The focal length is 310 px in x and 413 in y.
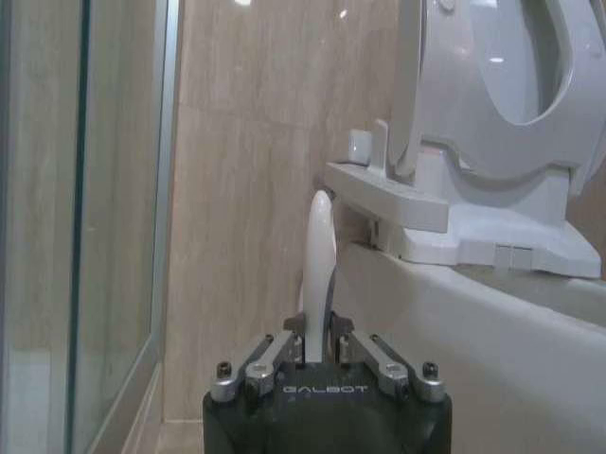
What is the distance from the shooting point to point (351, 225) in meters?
0.61

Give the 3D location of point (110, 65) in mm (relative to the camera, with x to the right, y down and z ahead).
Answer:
(-264, -163, 417)

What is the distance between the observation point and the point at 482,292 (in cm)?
34.9

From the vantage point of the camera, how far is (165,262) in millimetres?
747

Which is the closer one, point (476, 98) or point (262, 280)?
point (476, 98)

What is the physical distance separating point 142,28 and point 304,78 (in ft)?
1.25

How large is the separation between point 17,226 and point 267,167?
57.2 cm

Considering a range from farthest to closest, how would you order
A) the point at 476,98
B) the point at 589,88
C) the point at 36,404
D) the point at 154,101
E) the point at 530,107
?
the point at 154,101
the point at 530,107
the point at 589,88
the point at 476,98
the point at 36,404

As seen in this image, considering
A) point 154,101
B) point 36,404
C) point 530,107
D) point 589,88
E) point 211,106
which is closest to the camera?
point 36,404

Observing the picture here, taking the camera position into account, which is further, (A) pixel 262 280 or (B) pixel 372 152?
(A) pixel 262 280

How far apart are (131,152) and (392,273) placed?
1.576 ft

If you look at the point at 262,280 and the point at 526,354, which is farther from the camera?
the point at 262,280

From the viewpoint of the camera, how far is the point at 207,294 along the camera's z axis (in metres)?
0.78

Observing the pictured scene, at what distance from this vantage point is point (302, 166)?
81.5 cm

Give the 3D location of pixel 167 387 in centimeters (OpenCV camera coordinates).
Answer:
(-34.4, 30.1, 76.3)

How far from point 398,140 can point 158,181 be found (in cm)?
55.9

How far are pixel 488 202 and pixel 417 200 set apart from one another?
0.33m

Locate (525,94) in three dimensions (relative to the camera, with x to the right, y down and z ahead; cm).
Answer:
(43.2, -19.4, 59.9)

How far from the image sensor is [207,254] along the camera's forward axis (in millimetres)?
775

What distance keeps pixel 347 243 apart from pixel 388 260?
5.10 inches

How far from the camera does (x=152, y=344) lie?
0.72m

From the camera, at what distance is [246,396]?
0.13m

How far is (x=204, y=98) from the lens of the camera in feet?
2.49
